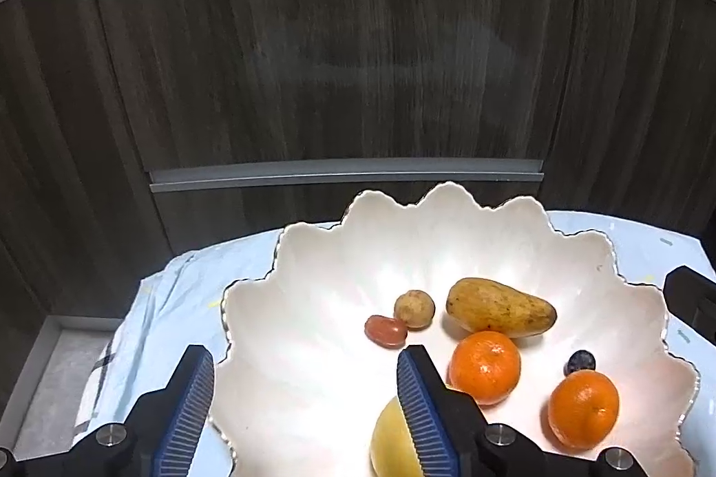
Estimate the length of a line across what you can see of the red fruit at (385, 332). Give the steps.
True size: about 3.0 cm
Endpoints: (364, 326), (406, 338)
Size in the image = sqrt((406 - 364)^2 + (338 - 326)^2) = 44 px
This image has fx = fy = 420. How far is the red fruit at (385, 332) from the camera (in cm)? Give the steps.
Distance = focal length * true size / size in the image = 420 * 3.0 / 44 = 28.6 cm
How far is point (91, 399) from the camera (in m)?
0.261
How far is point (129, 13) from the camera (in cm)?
42.6
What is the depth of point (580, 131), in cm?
49.6
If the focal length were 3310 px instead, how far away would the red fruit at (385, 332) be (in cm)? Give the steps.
Distance = focal length * true size / size in the image = 3310 * 3.0 / 44 = 225.7 cm
